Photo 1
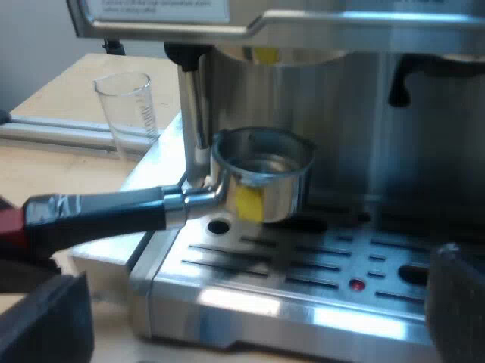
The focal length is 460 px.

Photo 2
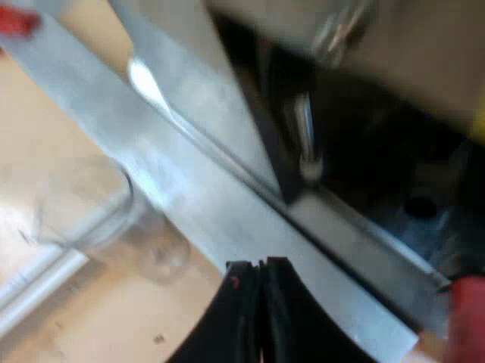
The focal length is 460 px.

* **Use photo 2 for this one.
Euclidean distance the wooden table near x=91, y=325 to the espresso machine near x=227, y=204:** 5.3 in
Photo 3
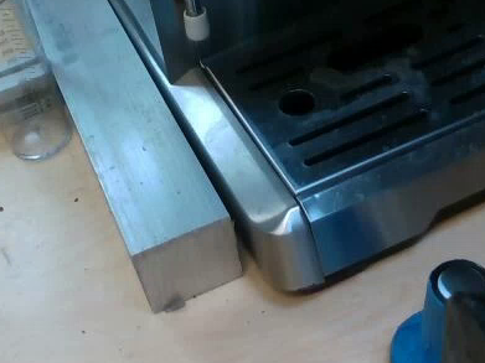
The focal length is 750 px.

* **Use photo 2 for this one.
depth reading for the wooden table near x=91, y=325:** 12.7 in
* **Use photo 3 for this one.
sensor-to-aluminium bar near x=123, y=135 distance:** 15.6 in
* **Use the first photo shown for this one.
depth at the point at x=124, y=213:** 9.9 in
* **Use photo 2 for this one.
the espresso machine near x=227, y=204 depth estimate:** 11.2 in
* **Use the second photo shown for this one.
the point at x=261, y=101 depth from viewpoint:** 8.1 in
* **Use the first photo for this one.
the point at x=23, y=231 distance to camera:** 9.3 in
